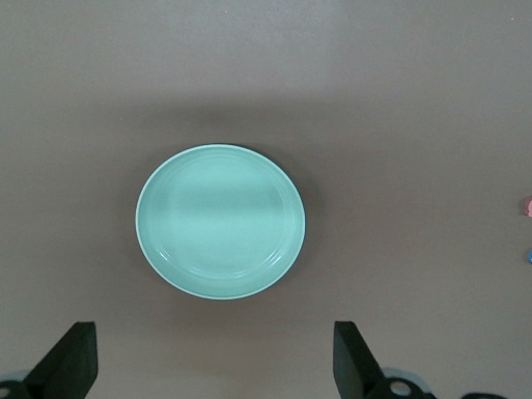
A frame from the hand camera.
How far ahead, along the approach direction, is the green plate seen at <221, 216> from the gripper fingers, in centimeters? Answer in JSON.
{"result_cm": 32}

